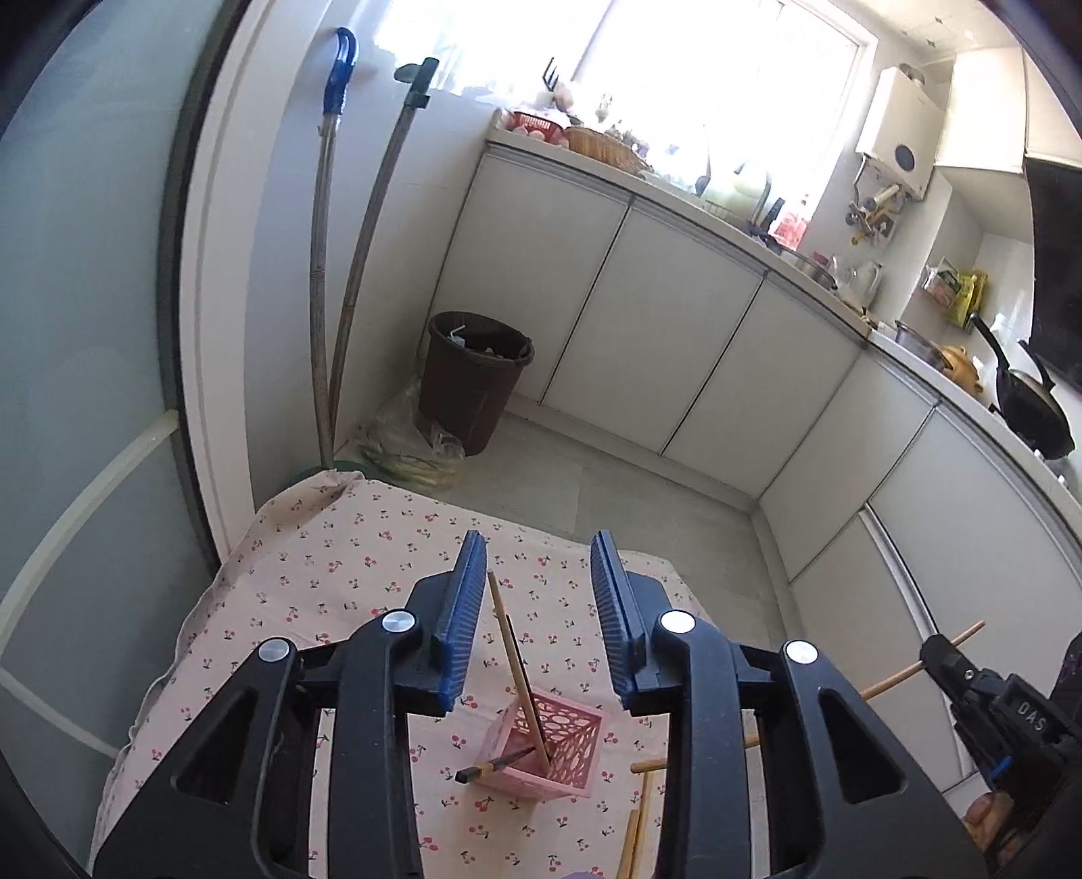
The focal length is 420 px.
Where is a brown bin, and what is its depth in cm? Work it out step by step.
Position in the image: (467, 386)
Edges: (427, 358), (507, 401)
Size in the image = √((507 − 427)² + (401 − 358)²) = 91 px
Physical size ≈ 21.5 cm
Distance from the camera = focal length × physical size / size in the image = 420 × 21.5 / 91 = 99.2 cm
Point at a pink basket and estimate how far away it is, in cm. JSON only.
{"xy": [573, 727], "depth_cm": 29.2}
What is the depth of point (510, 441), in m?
1.183
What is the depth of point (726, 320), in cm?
100.9
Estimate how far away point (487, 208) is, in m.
0.953
